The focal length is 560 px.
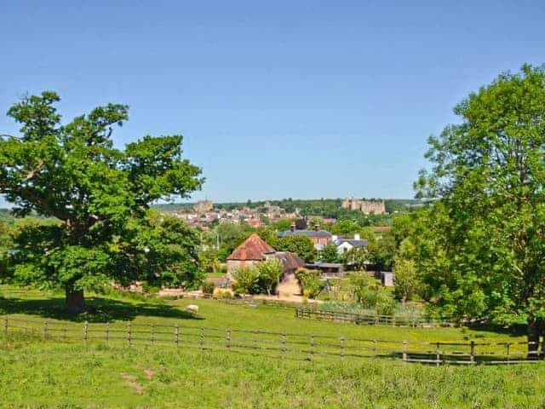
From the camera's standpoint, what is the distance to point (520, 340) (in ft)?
126

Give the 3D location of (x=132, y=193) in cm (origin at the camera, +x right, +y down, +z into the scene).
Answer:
(-871, -66, 3469)

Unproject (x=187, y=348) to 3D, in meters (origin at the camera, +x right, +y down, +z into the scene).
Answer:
(-4.18, 7.11, 27.50)

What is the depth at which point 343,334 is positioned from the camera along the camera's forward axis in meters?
38.7

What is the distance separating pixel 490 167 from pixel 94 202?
21.8m

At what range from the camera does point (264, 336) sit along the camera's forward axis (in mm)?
35219

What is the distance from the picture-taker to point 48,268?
34.3m

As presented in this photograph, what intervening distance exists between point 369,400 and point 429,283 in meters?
9.67

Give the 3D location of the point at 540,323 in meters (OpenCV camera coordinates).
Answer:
(12.49, 5.54, 26.02)

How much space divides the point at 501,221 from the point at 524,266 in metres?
2.77

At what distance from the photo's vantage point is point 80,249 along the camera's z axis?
110 ft

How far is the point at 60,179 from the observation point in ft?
107

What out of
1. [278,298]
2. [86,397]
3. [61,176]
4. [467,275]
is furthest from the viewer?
[278,298]

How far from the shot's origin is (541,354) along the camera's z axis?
25.7 meters

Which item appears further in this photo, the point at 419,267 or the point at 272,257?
the point at 272,257

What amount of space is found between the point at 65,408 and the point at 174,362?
7.51 m

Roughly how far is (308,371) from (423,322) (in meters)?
25.4

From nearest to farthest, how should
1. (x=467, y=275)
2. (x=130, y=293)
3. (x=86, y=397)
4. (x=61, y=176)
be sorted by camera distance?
(x=86, y=397) < (x=467, y=275) < (x=61, y=176) < (x=130, y=293)

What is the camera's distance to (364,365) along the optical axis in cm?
2267

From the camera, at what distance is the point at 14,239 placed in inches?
1431

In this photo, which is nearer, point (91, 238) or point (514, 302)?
point (514, 302)

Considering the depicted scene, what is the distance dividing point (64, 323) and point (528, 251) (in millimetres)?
23784

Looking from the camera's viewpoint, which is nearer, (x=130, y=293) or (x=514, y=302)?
(x=514, y=302)
